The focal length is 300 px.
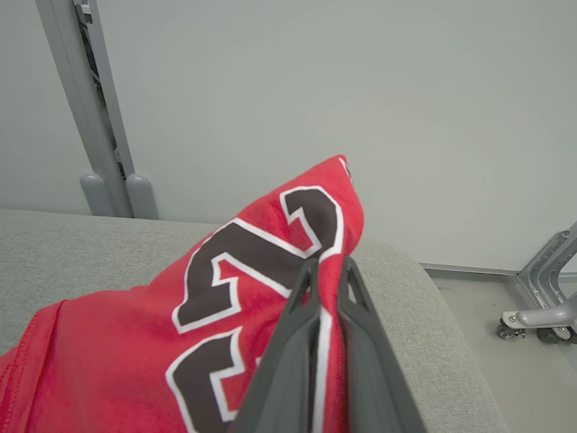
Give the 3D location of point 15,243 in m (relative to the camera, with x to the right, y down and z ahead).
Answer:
(-0.232, 0.023, 0.272)

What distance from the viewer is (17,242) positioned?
0.894 ft

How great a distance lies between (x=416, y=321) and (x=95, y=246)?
299 millimetres

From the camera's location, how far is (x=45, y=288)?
0.235 metres

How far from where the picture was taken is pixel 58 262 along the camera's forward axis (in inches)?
10.18

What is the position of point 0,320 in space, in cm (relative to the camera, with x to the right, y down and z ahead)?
(-19.2, 7.0, 20.8)

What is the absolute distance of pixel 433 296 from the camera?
289 millimetres

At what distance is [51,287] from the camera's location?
236 millimetres

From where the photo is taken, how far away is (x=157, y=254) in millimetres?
284

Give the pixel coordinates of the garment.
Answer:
(120, 337)

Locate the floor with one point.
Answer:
[517, 373]

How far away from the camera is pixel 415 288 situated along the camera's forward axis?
0.968ft

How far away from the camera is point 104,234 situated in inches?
11.78
